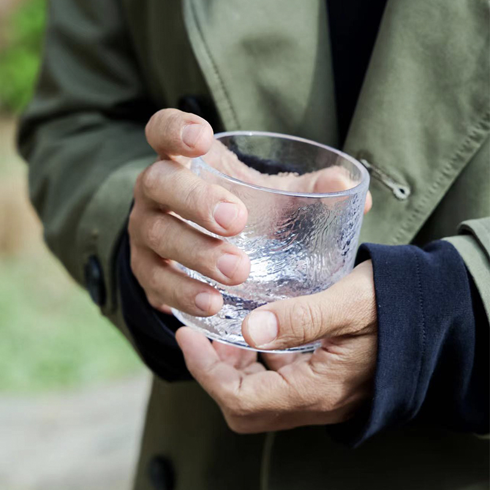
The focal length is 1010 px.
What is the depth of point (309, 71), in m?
0.568
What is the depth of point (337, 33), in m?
0.587
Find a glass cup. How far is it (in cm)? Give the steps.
Location: (283, 221)
Opposite edges: (244, 348), (307, 140)
Size in the image = sqrt((307 - 244)^2 + (348 - 140)^2) = 217 px
Physical size ≈ 10.3 cm
Depth = focal length * physical size / size in the image = 1010 * 10.3 / 217 = 47.9 cm
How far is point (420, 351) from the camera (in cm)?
48.4
